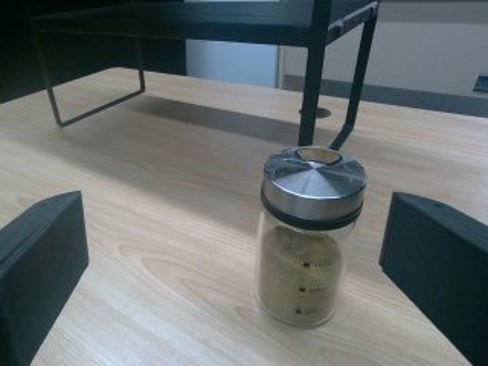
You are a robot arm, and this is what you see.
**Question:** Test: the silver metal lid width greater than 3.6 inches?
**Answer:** No

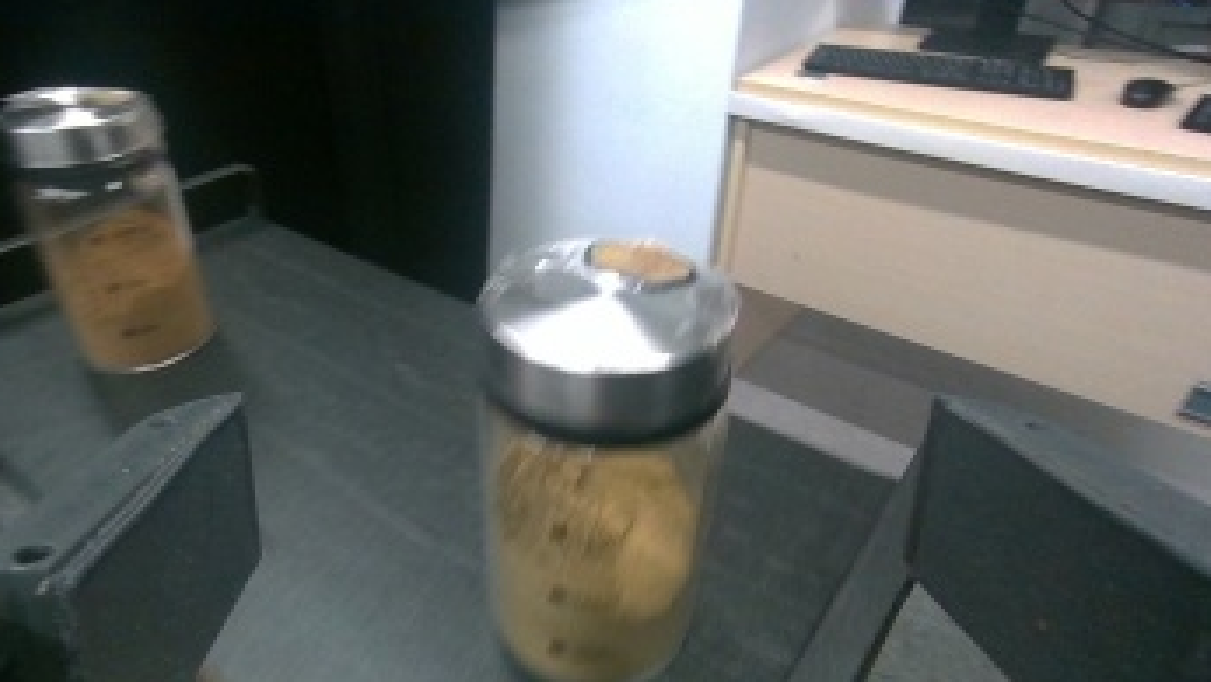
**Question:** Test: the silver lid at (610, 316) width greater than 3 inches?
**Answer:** No

